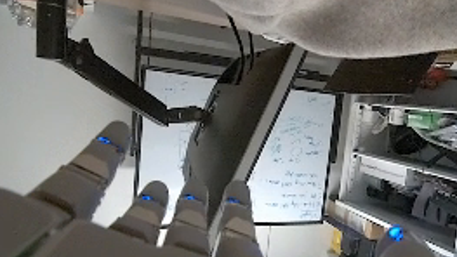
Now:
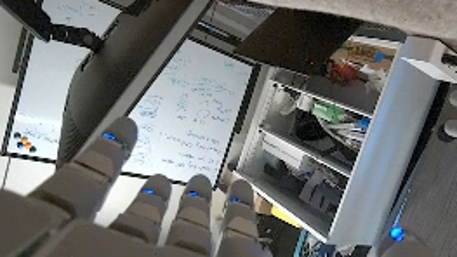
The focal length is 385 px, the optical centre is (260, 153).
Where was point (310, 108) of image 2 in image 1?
[403, 121]
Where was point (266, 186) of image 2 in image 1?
[374, 209]
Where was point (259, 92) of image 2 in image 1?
[347, 118]
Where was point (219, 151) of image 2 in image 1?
[319, 184]
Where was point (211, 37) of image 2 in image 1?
[298, 79]
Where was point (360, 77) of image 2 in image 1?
[451, 75]
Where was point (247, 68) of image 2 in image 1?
[330, 97]
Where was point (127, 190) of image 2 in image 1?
hidden
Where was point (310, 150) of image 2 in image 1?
[413, 163]
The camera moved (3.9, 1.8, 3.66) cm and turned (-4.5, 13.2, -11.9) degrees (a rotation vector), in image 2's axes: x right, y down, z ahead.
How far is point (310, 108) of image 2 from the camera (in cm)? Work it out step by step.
Same point in image 1: (403, 121)
Lens distortion: small
Without the rotation = (403, 121) rotated by (4.5, -13.2, 11.9) degrees = (316, 113)
Disparity in x = 316 - 310 = 6 px, too small to triangulate
Estimated depth: about 217.5 cm
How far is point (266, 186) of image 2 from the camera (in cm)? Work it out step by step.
Same point in image 1: (374, 209)
Lens distortion: small, but non-square pixels can throw off triangulation
Estimated depth: about 229.4 cm
